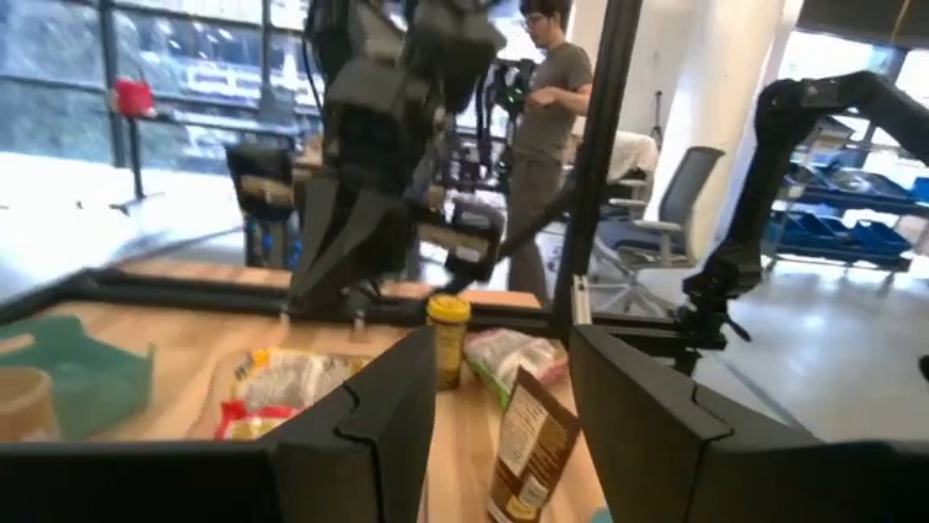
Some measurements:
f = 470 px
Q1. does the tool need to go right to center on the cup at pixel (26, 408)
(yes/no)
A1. no

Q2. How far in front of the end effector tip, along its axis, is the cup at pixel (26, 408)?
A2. Roughly 15.6 cm ahead of the tips.

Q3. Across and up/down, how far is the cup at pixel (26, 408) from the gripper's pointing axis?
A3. The in-plane displacement from the gripper axis to the cup at pixel (26, 408) amounts to 29.8 cm to the left and 13.6 cm down.

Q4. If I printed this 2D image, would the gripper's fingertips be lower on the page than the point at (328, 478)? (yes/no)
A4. No.

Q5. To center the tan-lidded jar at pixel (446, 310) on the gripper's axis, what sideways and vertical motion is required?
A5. Move the gripper 3.6 cm to the left and 17.5 cm down.

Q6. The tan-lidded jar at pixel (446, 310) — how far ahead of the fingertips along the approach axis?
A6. I'd say 39.2 cm.

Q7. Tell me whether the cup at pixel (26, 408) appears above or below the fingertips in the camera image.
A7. In the camera image, the cup at pixel (26, 408) is below the fingertips.

